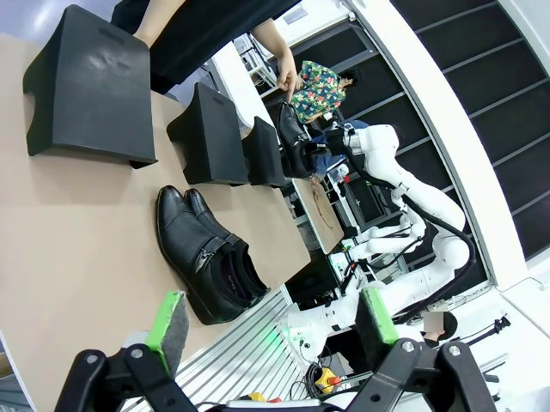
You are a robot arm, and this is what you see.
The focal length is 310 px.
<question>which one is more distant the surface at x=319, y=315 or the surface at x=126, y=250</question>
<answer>The surface at x=319, y=315</answer>
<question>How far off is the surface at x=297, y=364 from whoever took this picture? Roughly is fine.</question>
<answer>1.05 m</answer>
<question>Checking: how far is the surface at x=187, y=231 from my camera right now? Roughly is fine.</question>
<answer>0.53 m</answer>
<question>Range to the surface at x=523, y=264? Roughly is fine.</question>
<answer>3.90 m</answer>
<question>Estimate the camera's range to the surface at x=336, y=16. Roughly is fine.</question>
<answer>4.54 m</answer>
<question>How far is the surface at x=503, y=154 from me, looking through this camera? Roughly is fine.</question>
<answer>3.88 m</answer>
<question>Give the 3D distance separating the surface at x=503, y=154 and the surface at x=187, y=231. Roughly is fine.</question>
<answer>5.07 m</answer>
